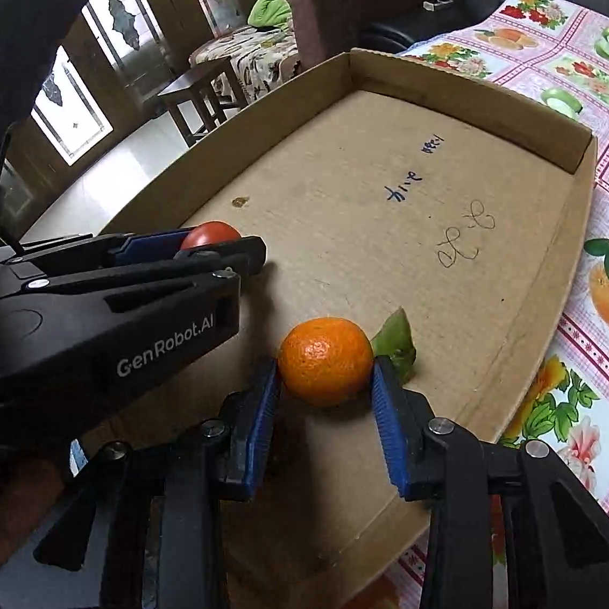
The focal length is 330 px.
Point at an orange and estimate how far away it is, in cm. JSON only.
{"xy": [327, 355], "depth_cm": 10.9}
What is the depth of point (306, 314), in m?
0.151
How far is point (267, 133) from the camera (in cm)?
22.0
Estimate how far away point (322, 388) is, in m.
0.108
